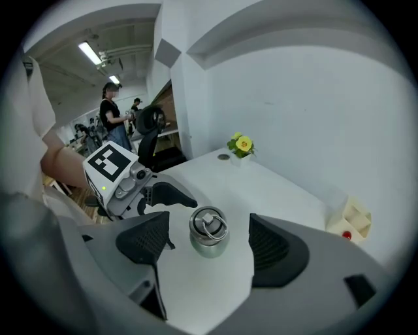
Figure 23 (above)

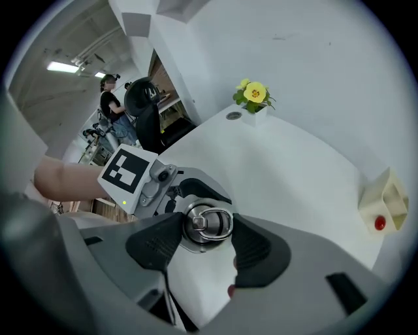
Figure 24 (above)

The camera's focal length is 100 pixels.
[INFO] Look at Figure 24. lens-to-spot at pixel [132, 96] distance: 0.339 metres.
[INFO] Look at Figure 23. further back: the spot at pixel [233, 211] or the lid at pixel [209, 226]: The spot at pixel [233, 211].
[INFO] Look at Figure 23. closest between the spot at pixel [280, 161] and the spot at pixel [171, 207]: The spot at pixel [171, 207].
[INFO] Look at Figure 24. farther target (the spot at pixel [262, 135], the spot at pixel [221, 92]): The spot at pixel [221, 92].
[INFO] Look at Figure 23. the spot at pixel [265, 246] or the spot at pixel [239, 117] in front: The spot at pixel [265, 246].
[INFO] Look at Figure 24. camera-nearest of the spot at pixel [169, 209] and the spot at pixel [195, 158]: The spot at pixel [169, 209].
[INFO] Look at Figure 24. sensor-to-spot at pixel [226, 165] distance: 0.285 metres.
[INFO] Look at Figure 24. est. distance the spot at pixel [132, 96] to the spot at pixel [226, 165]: 0.527 metres.
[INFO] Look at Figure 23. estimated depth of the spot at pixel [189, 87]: 0.656 metres.
